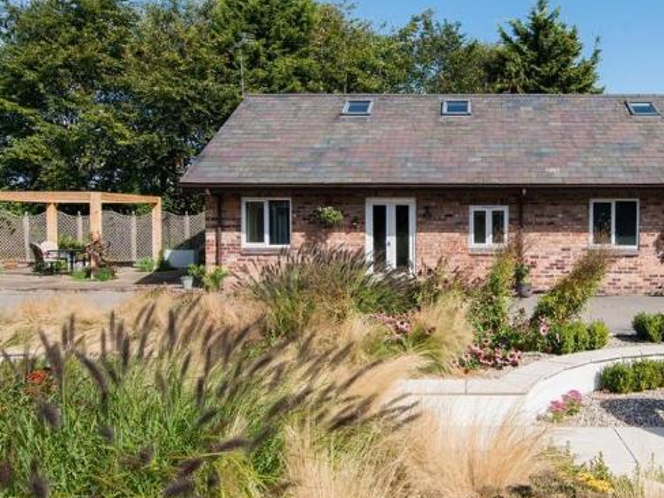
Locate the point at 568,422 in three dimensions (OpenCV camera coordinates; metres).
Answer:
(2.24, 1.65, 6.01)

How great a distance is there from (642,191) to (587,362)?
9.70 m

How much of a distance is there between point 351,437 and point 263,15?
2936cm

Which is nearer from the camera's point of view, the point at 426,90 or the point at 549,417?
the point at 549,417

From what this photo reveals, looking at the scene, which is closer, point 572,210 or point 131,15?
point 572,210

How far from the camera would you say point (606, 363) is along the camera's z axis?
23.6 ft

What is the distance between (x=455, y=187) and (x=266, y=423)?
43.5ft

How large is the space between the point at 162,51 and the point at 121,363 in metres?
31.1

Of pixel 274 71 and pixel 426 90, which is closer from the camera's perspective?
pixel 274 71

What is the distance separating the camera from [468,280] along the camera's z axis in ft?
30.9

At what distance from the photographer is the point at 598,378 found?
283 inches

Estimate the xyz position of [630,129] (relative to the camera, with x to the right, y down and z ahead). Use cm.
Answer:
(813, -327, 1686)

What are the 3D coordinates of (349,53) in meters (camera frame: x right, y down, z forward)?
(0.94, -9.13, 31.39)

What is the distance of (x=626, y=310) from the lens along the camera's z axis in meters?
12.5

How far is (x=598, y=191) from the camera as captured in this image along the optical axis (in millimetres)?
15309

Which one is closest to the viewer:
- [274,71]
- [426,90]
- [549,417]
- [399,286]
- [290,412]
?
[290,412]

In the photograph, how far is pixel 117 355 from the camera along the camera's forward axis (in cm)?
331

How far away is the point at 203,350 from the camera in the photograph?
3.78 meters

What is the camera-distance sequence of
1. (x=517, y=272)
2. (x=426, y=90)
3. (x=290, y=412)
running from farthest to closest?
(x=426, y=90)
(x=517, y=272)
(x=290, y=412)

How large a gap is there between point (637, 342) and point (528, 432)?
5583mm

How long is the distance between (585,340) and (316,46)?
25.8m

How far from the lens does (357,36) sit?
109 ft

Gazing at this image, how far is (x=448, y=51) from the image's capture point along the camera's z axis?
122 ft
